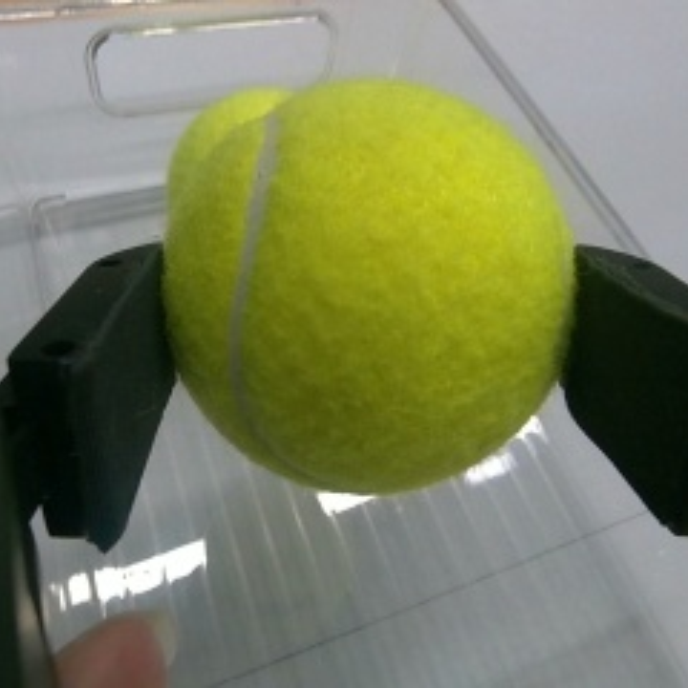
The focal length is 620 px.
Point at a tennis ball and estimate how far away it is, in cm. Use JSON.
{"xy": [365, 279], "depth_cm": 8.2}
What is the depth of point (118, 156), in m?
0.249
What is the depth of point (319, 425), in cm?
8.9
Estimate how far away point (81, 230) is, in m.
0.235
